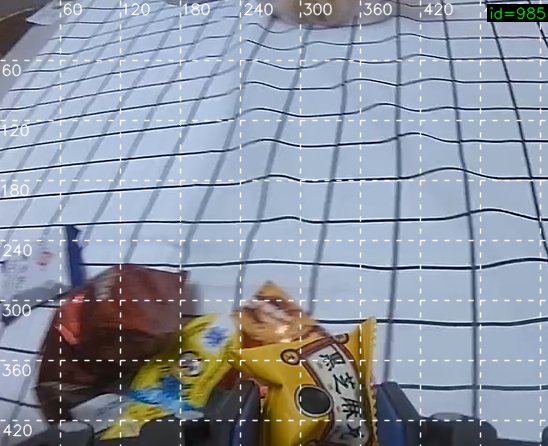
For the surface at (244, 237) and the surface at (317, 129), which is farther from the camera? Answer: the surface at (317, 129)
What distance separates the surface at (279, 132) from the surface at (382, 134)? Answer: around 8.1 cm
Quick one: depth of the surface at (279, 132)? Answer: around 41.7 cm
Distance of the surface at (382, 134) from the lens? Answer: around 39.0 cm
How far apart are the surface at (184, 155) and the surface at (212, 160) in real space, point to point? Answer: around 3.1 cm
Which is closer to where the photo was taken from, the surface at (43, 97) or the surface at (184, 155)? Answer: the surface at (184, 155)
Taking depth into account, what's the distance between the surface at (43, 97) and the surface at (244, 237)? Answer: around 38.9 cm
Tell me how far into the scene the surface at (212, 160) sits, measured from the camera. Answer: around 42.0 cm
